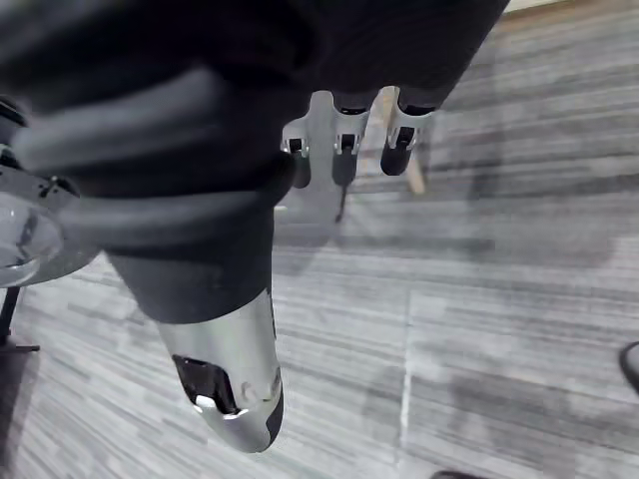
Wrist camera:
In this picture, how far from the camera is the surface at [452, 125] (inches)?
25.1

The surface at [603, 211] closer than 50in to the lens? Answer yes or no.
Yes

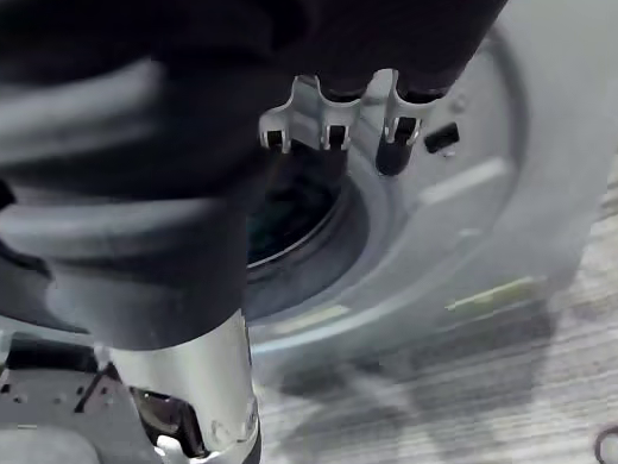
In this picture, how far from the camera is the surface at [320, 305] (inches)?
15.7

The surface at [270, 392] closer than 40in to the lens? Answer yes or no.
Yes

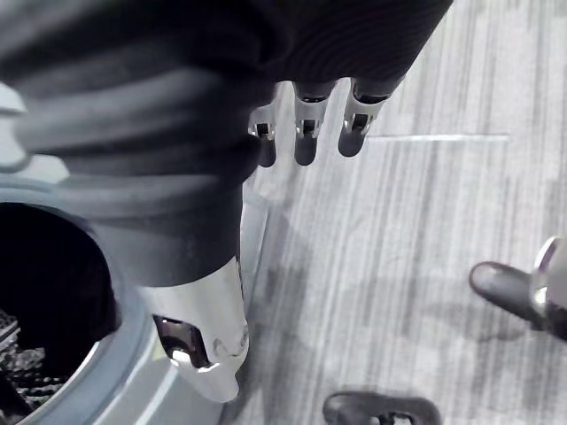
In this picture, how far from the camera is the surface at [440, 327] (inches)?
18.7

The surface at [349, 189] closer than 44in to the lens? Answer yes or no.
Yes

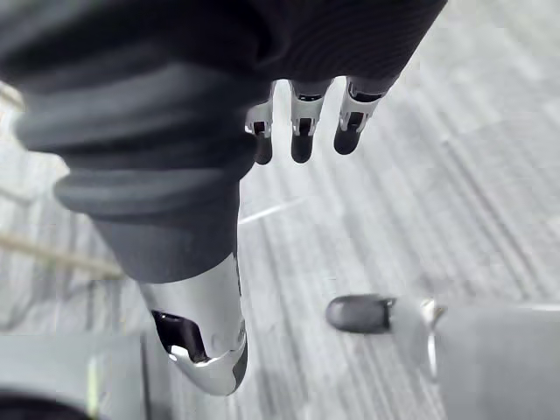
In this picture, how far from the camera is the surface at [131, 328] (inches)?
25.3

The surface at [186, 341] closer than 1in to the lens? Answer yes or no.
No

